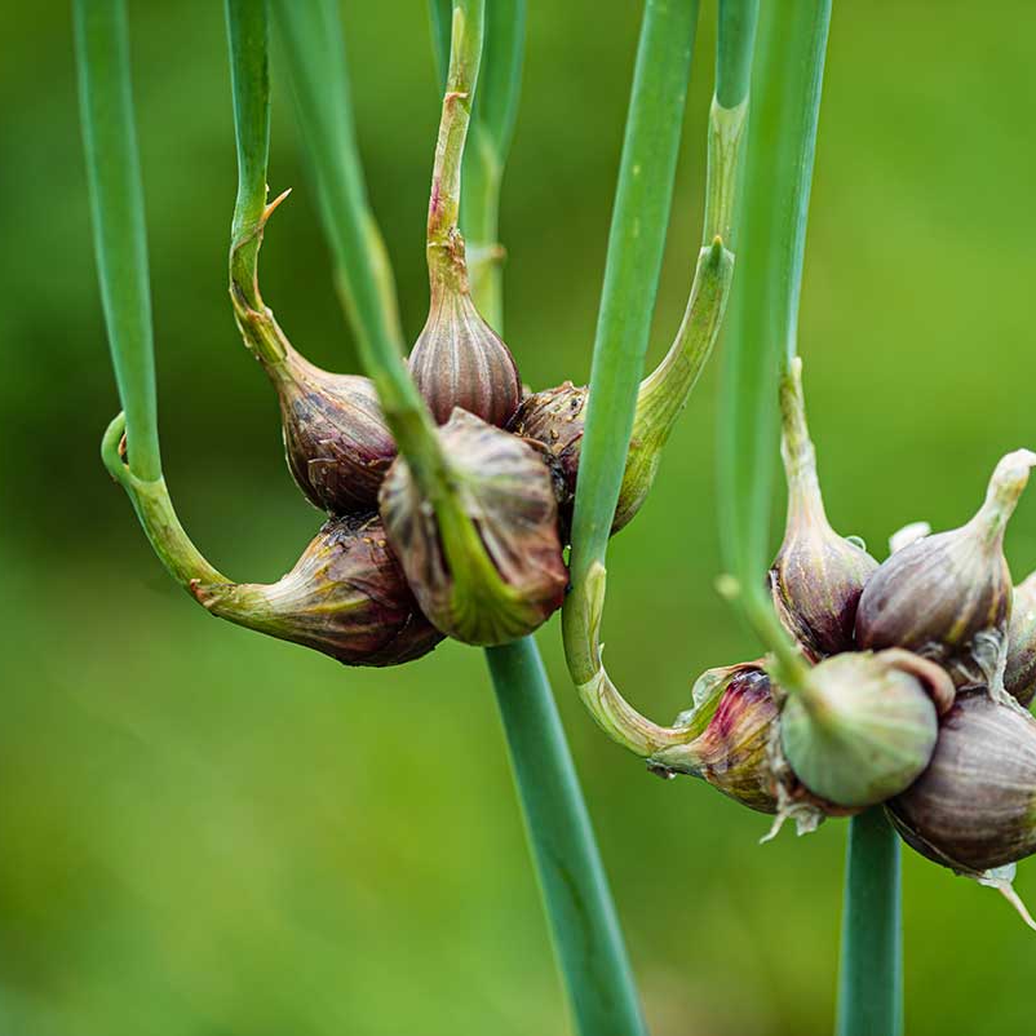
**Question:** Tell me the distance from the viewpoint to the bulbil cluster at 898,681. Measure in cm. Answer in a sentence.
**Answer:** The depth of the bulbil cluster at 898,681 is 26.0 cm.

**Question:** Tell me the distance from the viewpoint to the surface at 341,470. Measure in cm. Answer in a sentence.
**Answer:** The depth of the surface at 341,470 is 27.5 cm.

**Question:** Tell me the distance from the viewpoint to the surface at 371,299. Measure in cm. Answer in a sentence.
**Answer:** The depth of the surface at 371,299 is 21.7 cm.

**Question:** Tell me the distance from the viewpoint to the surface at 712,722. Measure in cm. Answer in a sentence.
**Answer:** The depth of the surface at 712,722 is 26.9 cm.

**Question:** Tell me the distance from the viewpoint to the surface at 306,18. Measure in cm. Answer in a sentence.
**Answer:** The depth of the surface at 306,18 is 21.0 cm.

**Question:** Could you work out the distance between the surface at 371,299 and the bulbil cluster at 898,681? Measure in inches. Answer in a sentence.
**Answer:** The distance separating the surface at 371,299 and the bulbil cluster at 898,681 is roughly 3.2 in.

